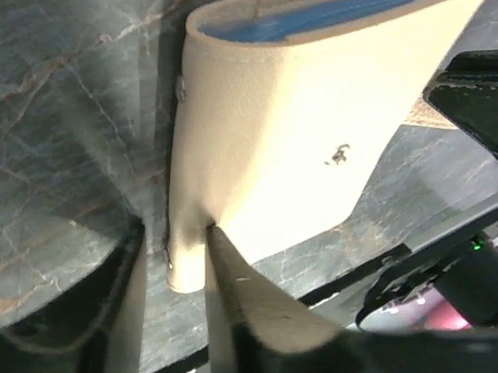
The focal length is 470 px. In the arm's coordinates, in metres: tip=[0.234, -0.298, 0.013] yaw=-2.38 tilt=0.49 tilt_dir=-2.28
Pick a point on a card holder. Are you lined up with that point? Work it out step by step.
Card holder: at (289, 122)
Spot straight below the gripper: (174, 235)
Gap right in the picture ~ 0.024 m
Gap up in the picture ~ 0.048 m
Picture right, in the arm's axes = (cos(yaw), sin(yaw)) = (cos(-2.38), sin(-2.38)) = (-0.724, -0.690)
Picture up, in the arm's axes = (-sin(yaw), cos(yaw)) = (0.690, -0.724)
Move = gap right * picture right + gap up * picture up = 0.024 * (-0.724, -0.690) + 0.048 * (0.690, -0.724) = (0.016, -0.051) m
Goal = tip + move = (0.234, -0.298) + (0.016, -0.051) = (0.250, -0.349) m
Distance to move = sqrt(0.016**2 + (-0.051)**2) = 0.053 m
Lined up (within 0.02 m)? 0.053 >= 0.02, so no
